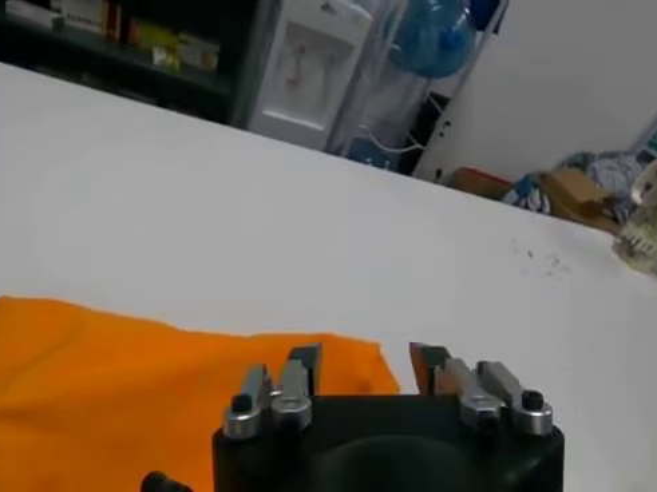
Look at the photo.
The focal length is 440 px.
Q: Of point (565, 269) and the shirt seen at (95, 388), which has the smaller depth?
A: the shirt seen at (95, 388)
Q: Which sits in front relative to the camera, point (598, 239) or point (564, 312)?
A: point (564, 312)
Q: Which object has the greater depth, point (220, 67) or point (233, 318)?
A: point (220, 67)
